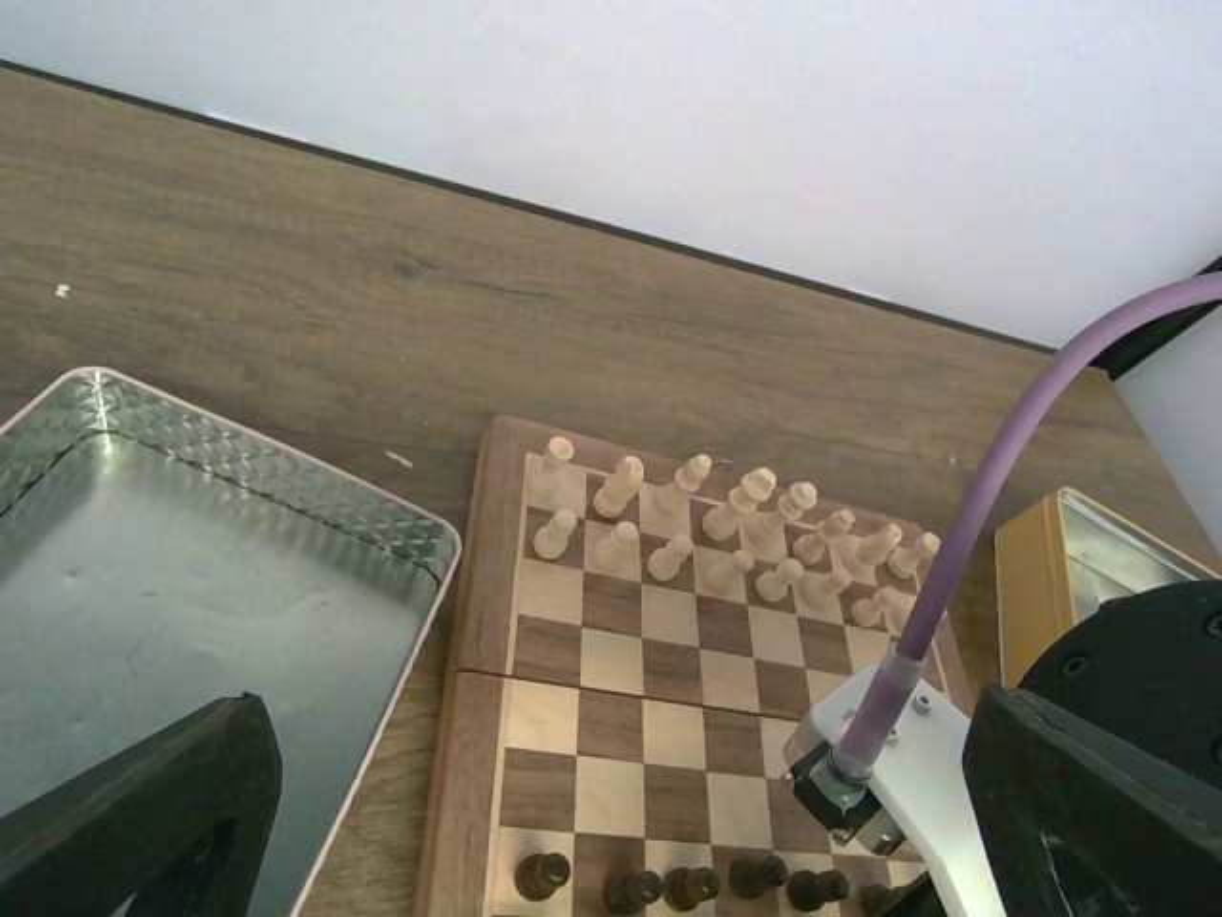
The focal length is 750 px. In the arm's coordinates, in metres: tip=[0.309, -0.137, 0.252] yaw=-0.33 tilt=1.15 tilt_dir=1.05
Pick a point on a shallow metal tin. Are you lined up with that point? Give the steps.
Shallow metal tin: at (188, 562)
Where the gripper would land if lowered straight down: below the picture
Gap right in the picture ~ -0.101 m
Gap up in the picture ~ 0.135 m
Picture right, in the arm's axes = (cos(yaw), sin(yaw)) = (cos(-0.33), sin(-0.33)) = (0.946, -0.324)
Picture up, in the arm's axes = (-sin(yaw), cos(yaw)) = (0.324, 0.946)
Move = gap right * picture right + gap up * picture up = -0.101 * (0.946, -0.324) + 0.135 * (0.324, 0.946) = (-0.052, 0.160) m
Goal = tip + move = (0.309, -0.137) + (-0.052, 0.160) = (0.257, 0.023) m
Length of the move = sqrt((-0.052)**2 + 0.160**2) = 0.168 m
Lined up (within 0.02 m)? 0.168 >= 0.02, so no
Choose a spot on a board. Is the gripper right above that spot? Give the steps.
Board: at (621, 707)
Where the gripper would land if lowered straight down: below the picture
Gap right in the picture ~ 0.092 m
Gap up in the picture ~ 0.092 m
Picture right, in the arm's axes = (cos(yaw), sin(yaw)) = (cos(-0.33), sin(-0.33)) = (0.946, -0.324)
Picture up, in the arm's axes = (-sin(yaw), cos(yaw)) = (0.324, 0.946)
Move = gap right * picture right + gap up * picture up = 0.092 * (0.946, -0.324) + 0.092 * (0.324, 0.946) = (0.117, 0.057) m
Goal = tip + move = (0.309, -0.137) + (0.117, 0.057) = (0.426, -0.080) m
Length of the move = sqrt(0.117**2 + 0.057**2) = 0.130 m
Lined up (within 0.02 m)? 0.130 >= 0.02, so no
